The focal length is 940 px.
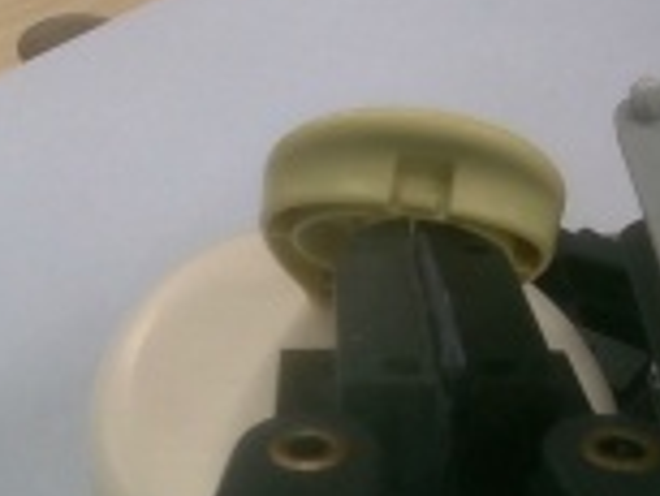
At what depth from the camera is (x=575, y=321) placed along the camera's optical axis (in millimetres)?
185

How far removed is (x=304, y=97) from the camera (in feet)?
1.21

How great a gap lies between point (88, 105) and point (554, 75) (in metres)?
0.19

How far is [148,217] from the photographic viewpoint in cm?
31.4

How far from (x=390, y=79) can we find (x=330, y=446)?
324 mm

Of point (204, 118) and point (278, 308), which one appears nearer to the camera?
point (278, 308)

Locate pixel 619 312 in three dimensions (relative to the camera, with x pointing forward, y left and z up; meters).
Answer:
(0.181, -0.056, -0.012)

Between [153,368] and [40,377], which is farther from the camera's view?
[40,377]

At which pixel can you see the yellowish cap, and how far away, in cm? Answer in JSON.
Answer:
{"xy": [407, 174], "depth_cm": 9.7}

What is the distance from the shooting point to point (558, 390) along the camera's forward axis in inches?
3.09

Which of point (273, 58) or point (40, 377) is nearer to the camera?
point (40, 377)

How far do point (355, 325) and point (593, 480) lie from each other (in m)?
0.03

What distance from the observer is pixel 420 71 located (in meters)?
0.39

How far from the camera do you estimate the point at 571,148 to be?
1.198ft

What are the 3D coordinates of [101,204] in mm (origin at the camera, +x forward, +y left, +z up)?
(316, 77, 15)

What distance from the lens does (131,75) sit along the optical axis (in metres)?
0.37

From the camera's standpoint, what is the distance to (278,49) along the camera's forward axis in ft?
1.28

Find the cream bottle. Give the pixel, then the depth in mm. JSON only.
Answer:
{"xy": [187, 373], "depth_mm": 133}

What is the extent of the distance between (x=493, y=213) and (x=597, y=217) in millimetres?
256
